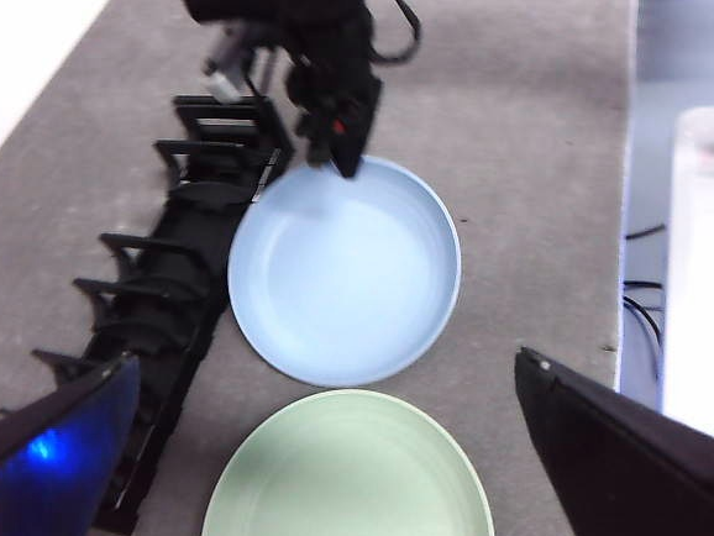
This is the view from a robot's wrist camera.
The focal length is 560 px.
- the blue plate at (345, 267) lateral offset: 1.6 centimeters right
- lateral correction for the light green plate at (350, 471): 1.6 centimeters right
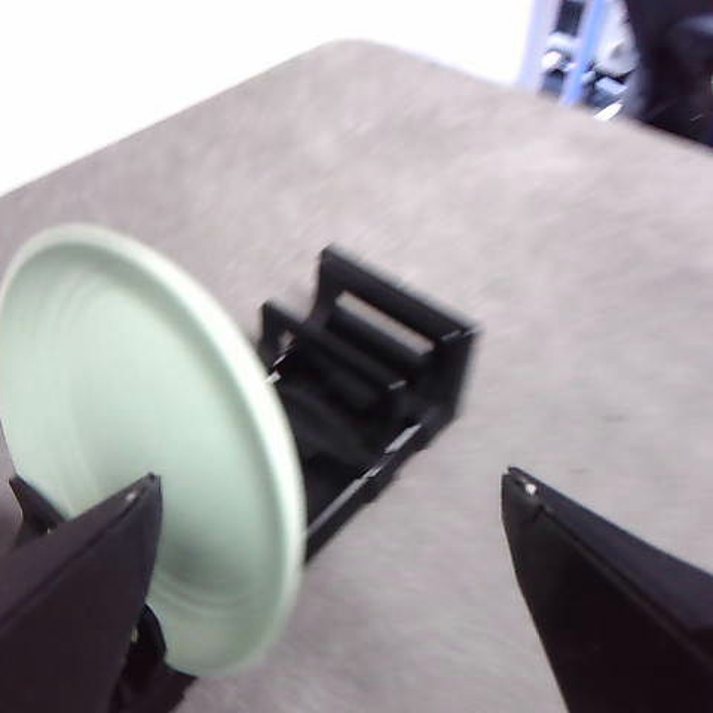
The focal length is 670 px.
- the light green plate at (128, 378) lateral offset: 9.3 centimeters left
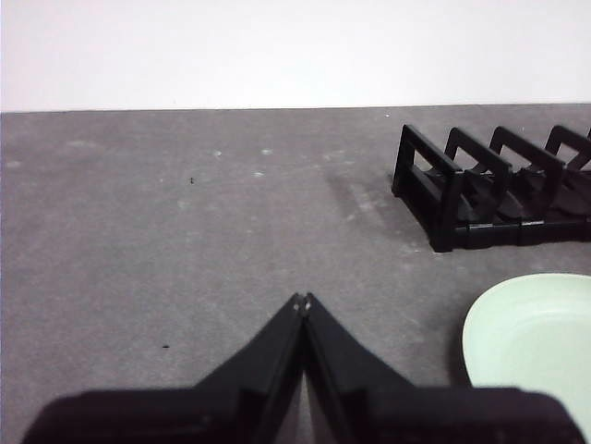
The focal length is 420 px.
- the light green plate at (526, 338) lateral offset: 15.3 centimeters right
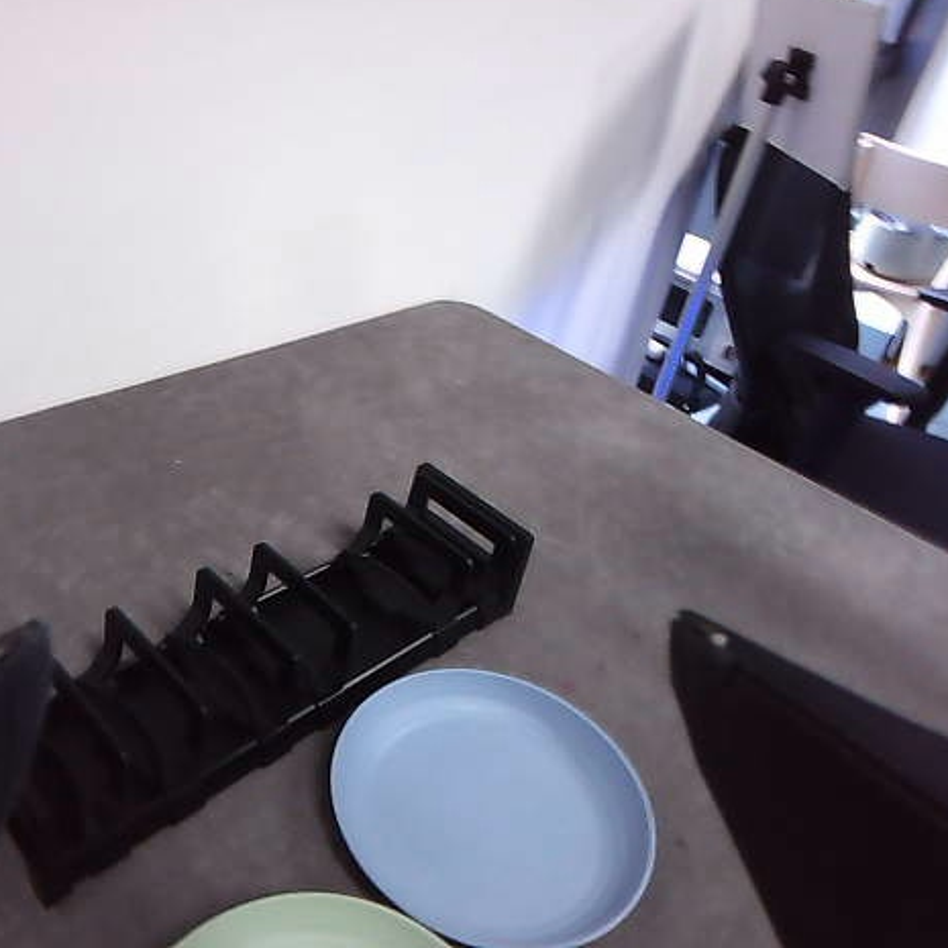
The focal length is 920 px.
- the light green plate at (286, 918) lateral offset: 4.0 centimeters left
